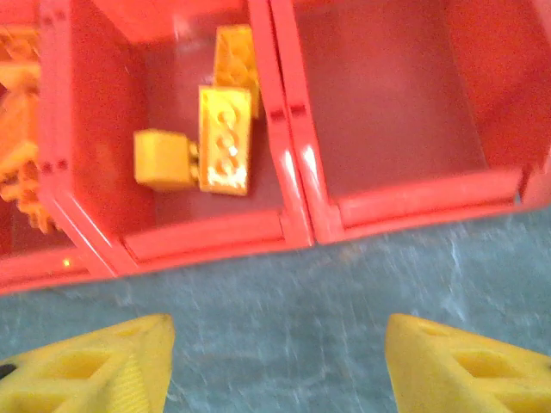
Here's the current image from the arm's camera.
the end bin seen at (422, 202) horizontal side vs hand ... right
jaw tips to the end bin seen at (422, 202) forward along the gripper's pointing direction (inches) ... 3
